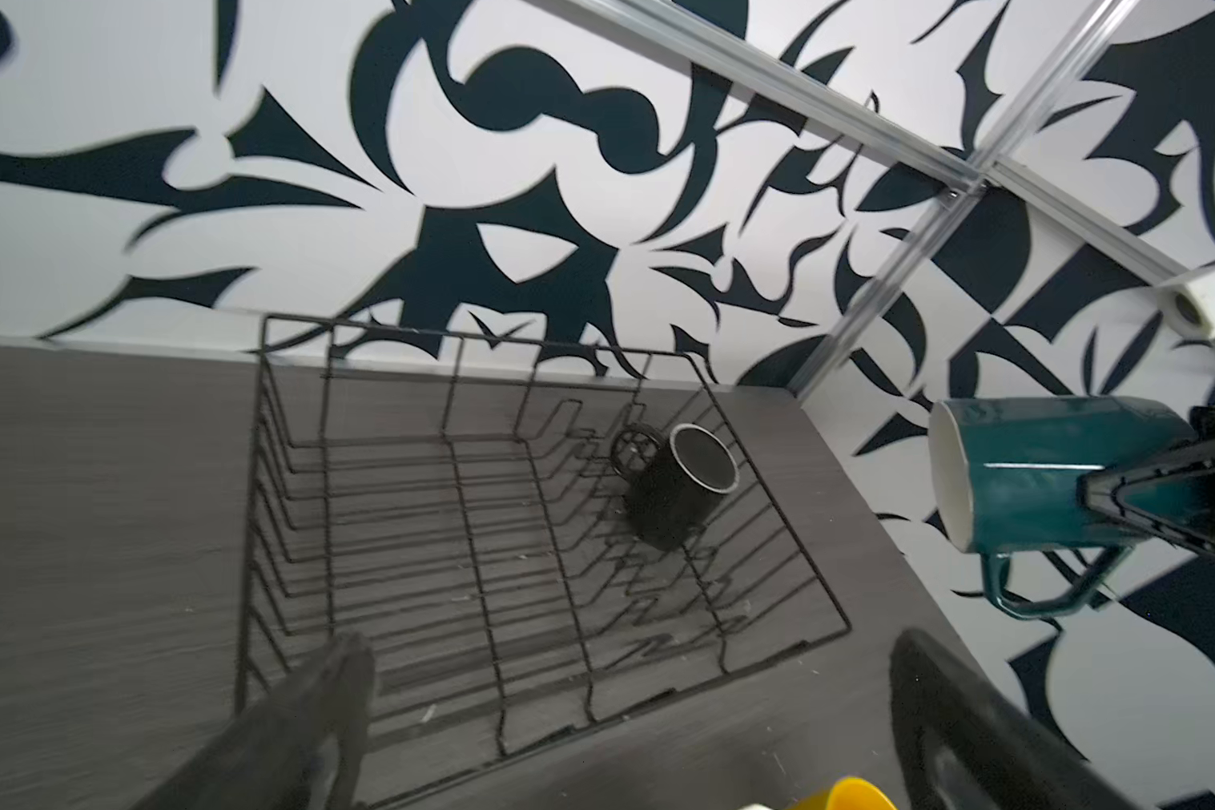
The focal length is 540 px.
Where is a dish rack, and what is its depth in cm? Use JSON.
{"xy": [437, 531], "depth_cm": 48.6}
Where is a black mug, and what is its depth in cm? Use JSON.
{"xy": [688, 474], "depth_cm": 50.1}
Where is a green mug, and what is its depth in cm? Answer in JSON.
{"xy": [1014, 451], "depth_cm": 28.1}
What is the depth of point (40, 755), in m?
0.286
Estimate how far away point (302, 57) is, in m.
0.406
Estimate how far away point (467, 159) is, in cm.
50.7
